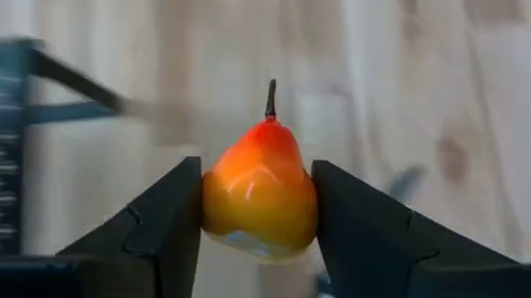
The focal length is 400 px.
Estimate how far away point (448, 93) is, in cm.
29.7
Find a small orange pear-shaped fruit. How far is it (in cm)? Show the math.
Position in the image: (260, 208)
Endpoints: (209, 170), (305, 170)
Apparent size = 305 - 209 = 96 px
True size ≈ 2.3 cm
Distance = focal length · true size / apparent size = 400 · 2.3 / 96 = 9.6 cm
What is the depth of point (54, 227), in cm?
33.1
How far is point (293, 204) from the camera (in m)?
0.089
